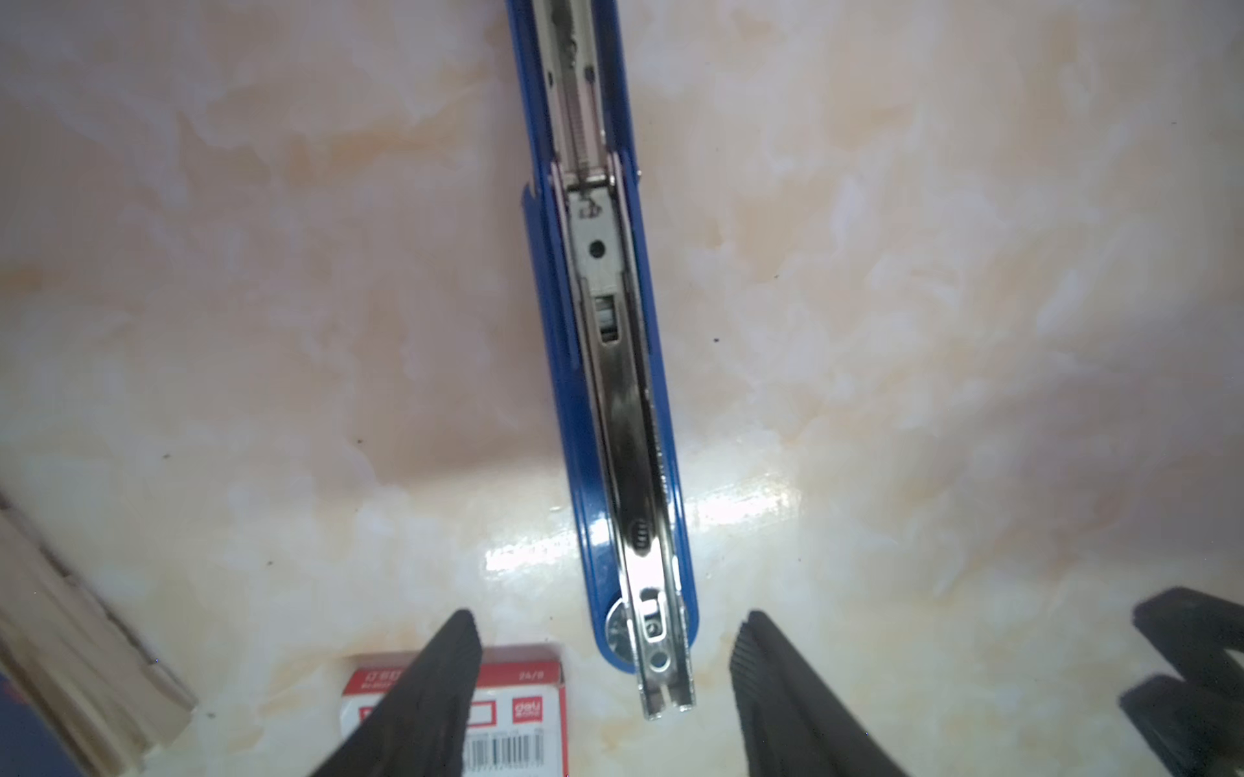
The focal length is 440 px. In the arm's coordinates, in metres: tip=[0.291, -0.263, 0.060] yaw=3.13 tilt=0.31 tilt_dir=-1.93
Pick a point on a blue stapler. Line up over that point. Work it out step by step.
Blue stapler: at (580, 201)
Spot straight below the gripper: (586, 535)
Error right in the picture ≈ -0.001 m
Error up in the picture ≈ 0.089 m
Picture right, in the arm's axes = (cos(yaw), sin(yaw)) = (cos(3.13), sin(3.13)) = (-1.000, 0.012)
Picture up, in the arm's axes = (-sin(yaw), cos(yaw)) = (-0.012, -1.000)
Move = error right * picture right + error up * picture up = -0.001 * (-1.000, 0.012) + 0.089 * (-0.012, -1.000) = (0.000, -0.089) m
New position = tip + move = (0.291, -0.263) + (0.000, -0.089) = (0.291, -0.352) m
Distance to move = sqrt(0.000^2 + (-0.089)^2) = 0.089 m
Lined up before the move (within 0.02 m)? 0.089 >= 0.02, so no
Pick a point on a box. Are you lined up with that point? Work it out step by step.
Box: at (516, 721)
Spot straight below the gripper: (586, 535)
Error right in the picture ≈ -0.023 m
Error up in the picture ≈ -0.059 m
Picture right, in the arm's axes = (cos(yaw), sin(yaw)) = (cos(3.13), sin(3.13)) = (-1.000, 0.012)
Picture up, in the arm's axes = (-sin(yaw), cos(yaw)) = (-0.012, -1.000)
Move = error right * picture right + error up * picture up = -0.023 * (-1.000, 0.012) + (-0.059) * (-0.012, -1.000) = (0.024, 0.059) m
New position = tip + move = (0.291, -0.263) + (0.024, 0.059) = (0.315, -0.204) m
Distance to move = sqrt(0.024^2 + 0.059^2) = 0.064 m
Lined up (within 0.02 m)? 0.064 >= 0.02, so no
